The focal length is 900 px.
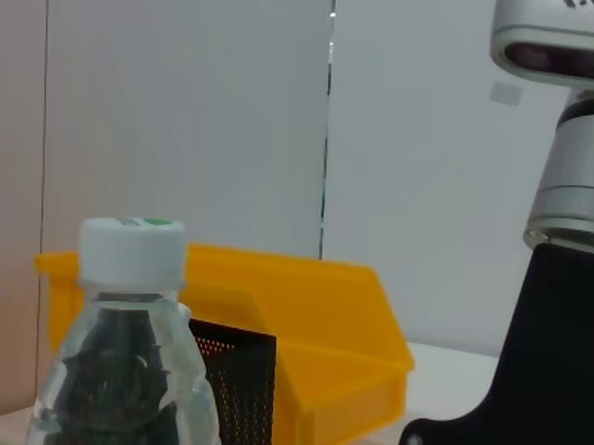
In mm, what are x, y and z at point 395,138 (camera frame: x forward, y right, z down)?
(975, 106, -91)

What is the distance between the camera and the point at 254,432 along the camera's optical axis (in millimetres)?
430

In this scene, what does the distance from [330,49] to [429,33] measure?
117 mm

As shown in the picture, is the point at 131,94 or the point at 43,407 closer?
the point at 43,407

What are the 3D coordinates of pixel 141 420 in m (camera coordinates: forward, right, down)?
(0.254, -0.043, 0.056)

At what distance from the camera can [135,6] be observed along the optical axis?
2.452 ft

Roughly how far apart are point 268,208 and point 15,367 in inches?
13.44

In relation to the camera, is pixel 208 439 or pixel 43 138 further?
pixel 43 138

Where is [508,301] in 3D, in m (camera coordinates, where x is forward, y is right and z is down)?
(0.927, 0.213, 0.080)

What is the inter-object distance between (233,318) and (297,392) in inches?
2.25

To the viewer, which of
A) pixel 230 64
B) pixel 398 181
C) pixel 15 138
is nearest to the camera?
pixel 15 138

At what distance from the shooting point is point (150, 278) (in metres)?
0.26

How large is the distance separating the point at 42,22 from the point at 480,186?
0.48m

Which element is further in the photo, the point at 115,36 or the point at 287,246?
the point at 287,246

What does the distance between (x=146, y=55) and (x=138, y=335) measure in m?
0.54

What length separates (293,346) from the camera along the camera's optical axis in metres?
0.64

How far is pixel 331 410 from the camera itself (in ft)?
1.71

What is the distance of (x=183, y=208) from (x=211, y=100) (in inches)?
4.21

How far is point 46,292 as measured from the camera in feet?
2.27

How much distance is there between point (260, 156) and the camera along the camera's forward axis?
3.009ft

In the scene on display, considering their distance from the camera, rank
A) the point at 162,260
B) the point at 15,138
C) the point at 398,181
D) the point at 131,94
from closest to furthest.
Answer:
1. the point at 162,260
2. the point at 15,138
3. the point at 131,94
4. the point at 398,181

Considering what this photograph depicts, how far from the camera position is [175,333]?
0.27m

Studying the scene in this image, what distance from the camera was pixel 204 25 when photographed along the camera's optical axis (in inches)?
32.47
